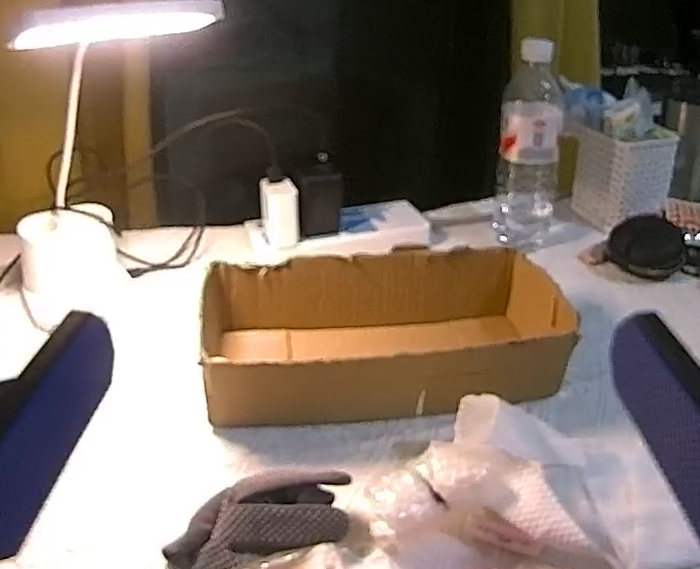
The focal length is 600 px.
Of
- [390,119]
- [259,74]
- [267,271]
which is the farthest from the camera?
[390,119]

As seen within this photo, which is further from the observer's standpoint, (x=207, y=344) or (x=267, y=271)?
(x=267, y=271)

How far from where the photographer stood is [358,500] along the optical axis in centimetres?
36.3

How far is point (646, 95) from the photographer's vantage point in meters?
0.629

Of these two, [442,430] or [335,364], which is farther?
[442,430]

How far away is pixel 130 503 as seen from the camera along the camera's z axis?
342 millimetres

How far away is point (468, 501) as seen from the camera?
320 millimetres

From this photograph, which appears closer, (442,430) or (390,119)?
(442,430)

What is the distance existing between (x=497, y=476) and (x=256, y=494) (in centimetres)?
13.4

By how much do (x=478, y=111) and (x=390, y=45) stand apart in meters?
0.259

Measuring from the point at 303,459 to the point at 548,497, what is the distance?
161mm

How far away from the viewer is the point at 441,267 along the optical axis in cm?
50.3

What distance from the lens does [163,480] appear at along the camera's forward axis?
36.4 cm

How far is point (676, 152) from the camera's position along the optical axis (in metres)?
0.678

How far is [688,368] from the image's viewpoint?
0.091 meters

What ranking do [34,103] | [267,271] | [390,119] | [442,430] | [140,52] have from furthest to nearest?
[390,119], [140,52], [34,103], [267,271], [442,430]

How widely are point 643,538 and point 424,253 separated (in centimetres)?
28.6

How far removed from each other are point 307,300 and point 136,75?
37.5 centimetres

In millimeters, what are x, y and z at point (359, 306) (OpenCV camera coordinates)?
(8, 18, 507)

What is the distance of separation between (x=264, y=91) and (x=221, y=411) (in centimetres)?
73.7

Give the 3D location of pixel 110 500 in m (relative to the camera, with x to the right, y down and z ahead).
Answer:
(-0.147, 0.143, 0.342)

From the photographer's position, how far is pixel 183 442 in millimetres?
395

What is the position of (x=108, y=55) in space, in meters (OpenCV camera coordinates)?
(-0.293, -0.262, 0.639)
